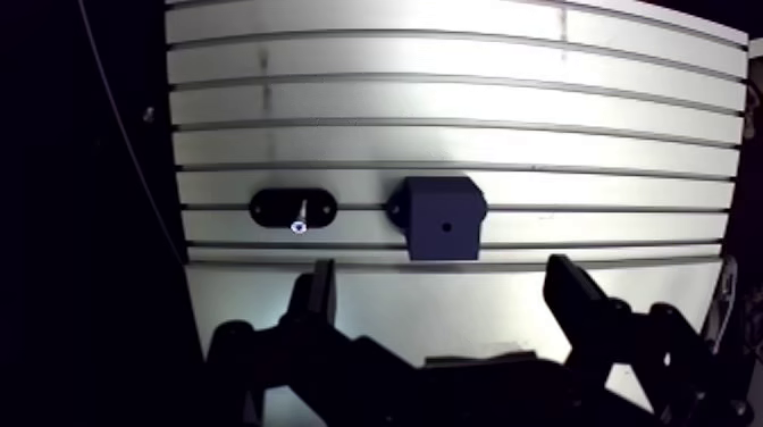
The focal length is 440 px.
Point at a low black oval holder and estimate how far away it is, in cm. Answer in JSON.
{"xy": [292, 208], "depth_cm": 49.9}
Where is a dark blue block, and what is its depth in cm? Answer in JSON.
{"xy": [443, 216], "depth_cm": 44.1}
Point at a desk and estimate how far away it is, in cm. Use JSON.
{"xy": [636, 159], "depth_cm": 48.2}
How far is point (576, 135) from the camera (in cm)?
47.5
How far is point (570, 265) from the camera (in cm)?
15.1
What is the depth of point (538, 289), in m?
0.531
